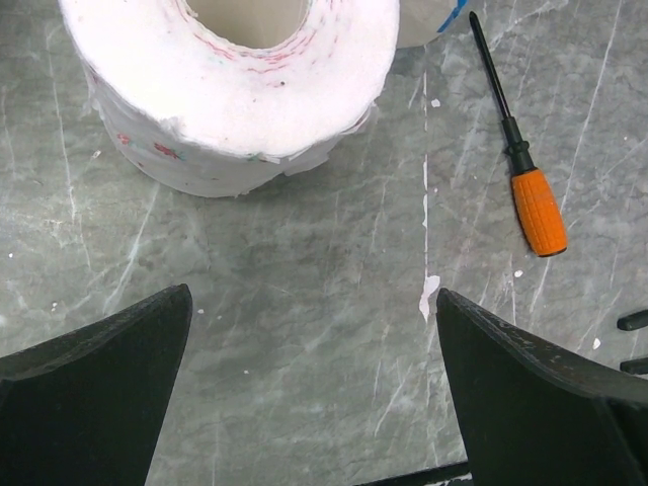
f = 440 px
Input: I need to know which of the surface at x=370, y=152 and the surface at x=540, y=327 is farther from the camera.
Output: the surface at x=540, y=327
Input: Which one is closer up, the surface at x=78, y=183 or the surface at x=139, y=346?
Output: the surface at x=139, y=346
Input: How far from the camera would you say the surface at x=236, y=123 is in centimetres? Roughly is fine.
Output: 14 cm
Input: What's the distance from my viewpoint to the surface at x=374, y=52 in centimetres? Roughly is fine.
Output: 16 cm
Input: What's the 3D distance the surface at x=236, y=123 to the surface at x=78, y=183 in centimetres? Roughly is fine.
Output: 13 cm
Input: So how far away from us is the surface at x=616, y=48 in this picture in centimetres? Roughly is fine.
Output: 38 cm
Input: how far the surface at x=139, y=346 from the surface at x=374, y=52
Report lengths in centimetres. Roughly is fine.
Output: 12 cm
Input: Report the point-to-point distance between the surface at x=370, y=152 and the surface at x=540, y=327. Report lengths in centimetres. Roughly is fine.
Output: 20 cm
